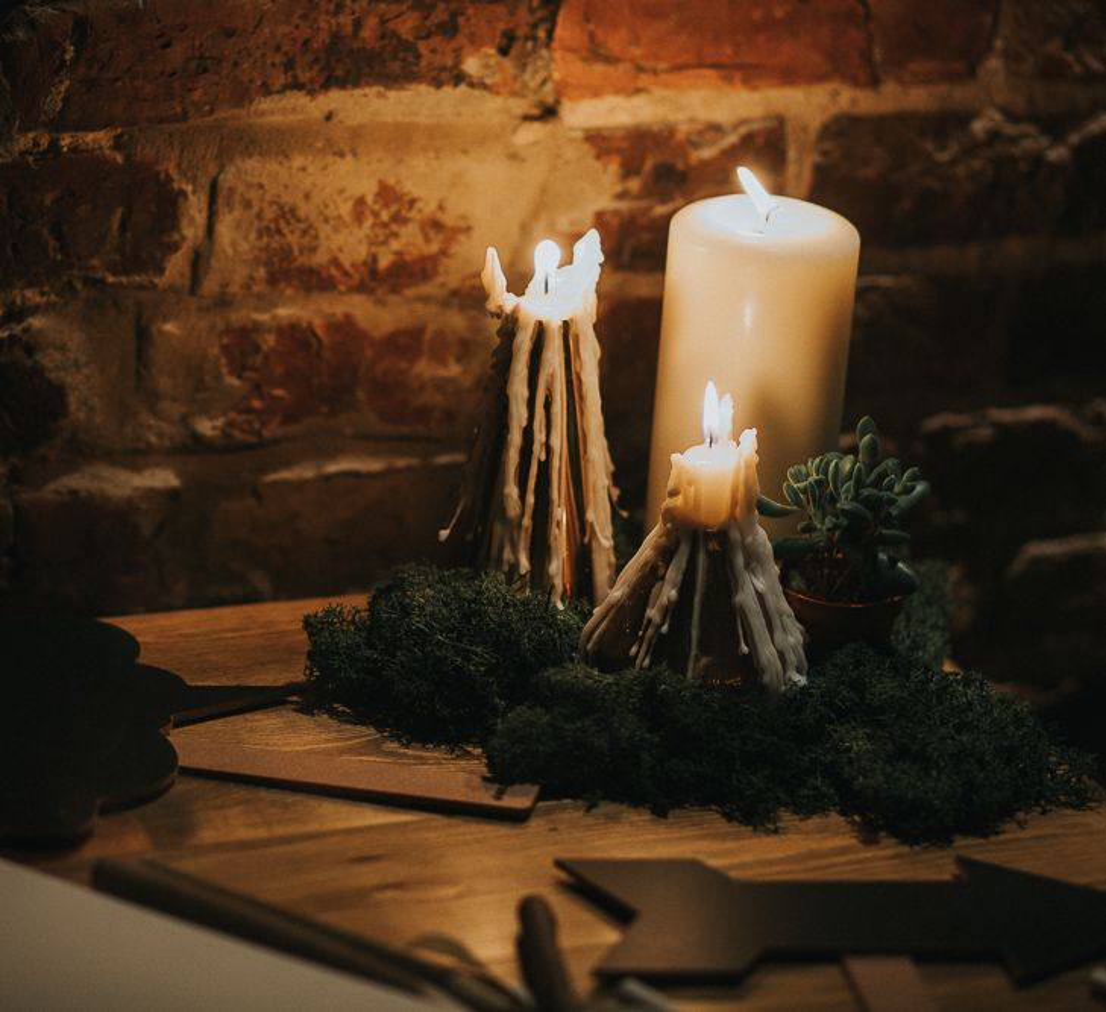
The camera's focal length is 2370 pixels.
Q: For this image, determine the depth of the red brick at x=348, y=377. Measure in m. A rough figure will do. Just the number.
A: 1.06
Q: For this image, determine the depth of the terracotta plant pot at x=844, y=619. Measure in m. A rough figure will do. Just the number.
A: 0.96
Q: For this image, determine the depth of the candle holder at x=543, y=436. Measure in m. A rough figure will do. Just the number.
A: 0.97
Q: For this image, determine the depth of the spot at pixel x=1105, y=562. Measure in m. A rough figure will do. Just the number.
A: 1.24
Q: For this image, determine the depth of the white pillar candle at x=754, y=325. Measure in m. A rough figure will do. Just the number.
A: 0.97
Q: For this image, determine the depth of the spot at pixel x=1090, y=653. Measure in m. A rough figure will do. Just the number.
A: 1.26
